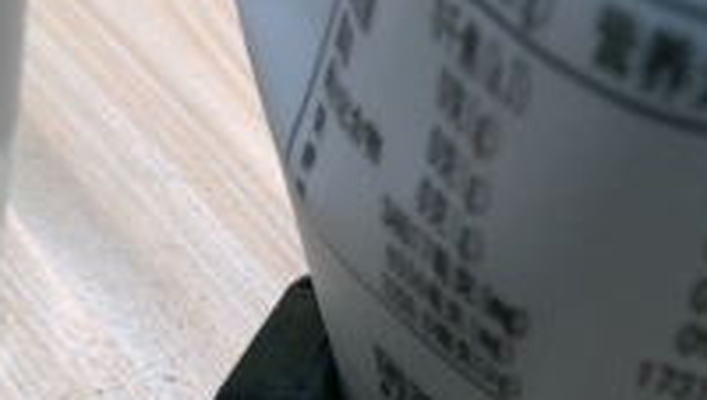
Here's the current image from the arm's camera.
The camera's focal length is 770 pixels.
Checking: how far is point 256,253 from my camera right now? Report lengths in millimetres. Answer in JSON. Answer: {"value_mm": 226}
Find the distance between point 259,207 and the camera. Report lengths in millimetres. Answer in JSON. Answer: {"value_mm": 239}
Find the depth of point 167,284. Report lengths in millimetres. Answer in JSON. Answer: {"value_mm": 209}
